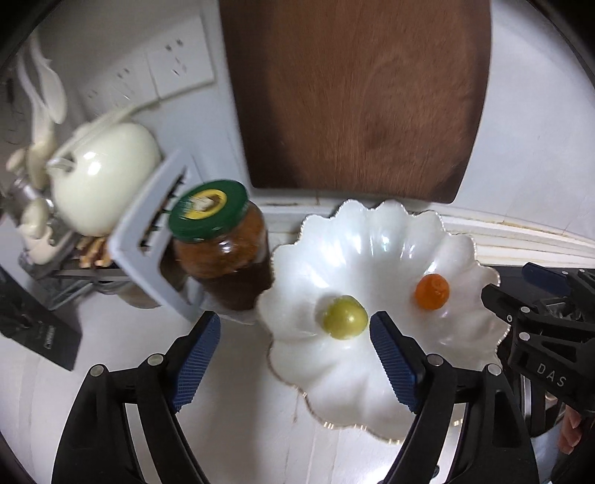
the spot at pixel (368, 426) distance from lens (cm): 14.0
the spot at pixel (279, 353) → the spot at pixel (449, 371) length (cm): 15.4
viewer distance to the spot at pixel (449, 371) (cm): 6.1
the spot at pixel (409, 355) vs the spot at pixel (311, 118) farther: spot at pixel (311, 118)
the spot at pixel (368, 426) ↔ the spot at pixel (311, 118) distance (cm): 28.6
the spot at pixel (322, 86) depth (from camera) (cm): 17.2
lens-to-spot at pixel (279, 353) distance (cm): 19.0
